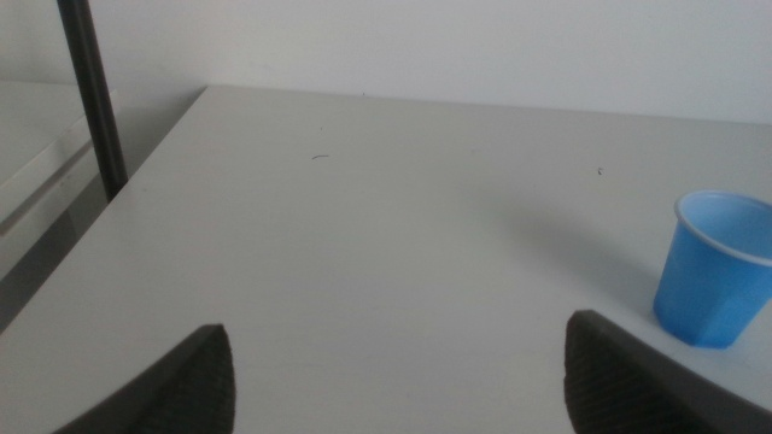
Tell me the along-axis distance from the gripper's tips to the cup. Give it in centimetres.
16.5
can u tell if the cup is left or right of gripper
right
